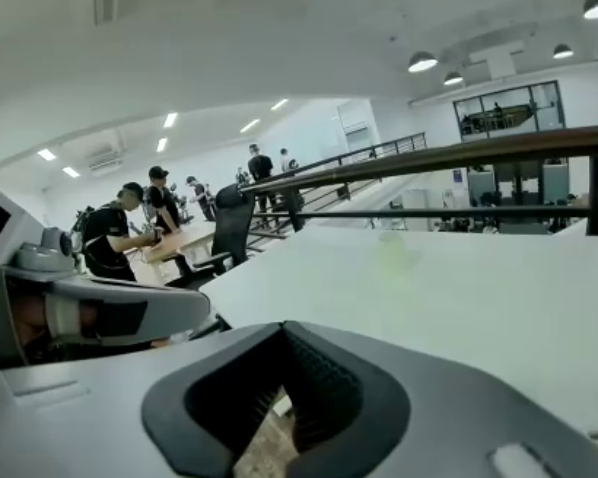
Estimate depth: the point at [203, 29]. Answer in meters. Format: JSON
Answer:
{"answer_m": 1.75}
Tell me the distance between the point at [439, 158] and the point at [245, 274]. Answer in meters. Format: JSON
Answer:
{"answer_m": 0.79}
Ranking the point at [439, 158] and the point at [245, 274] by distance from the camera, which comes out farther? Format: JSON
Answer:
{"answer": "point at [245, 274]"}
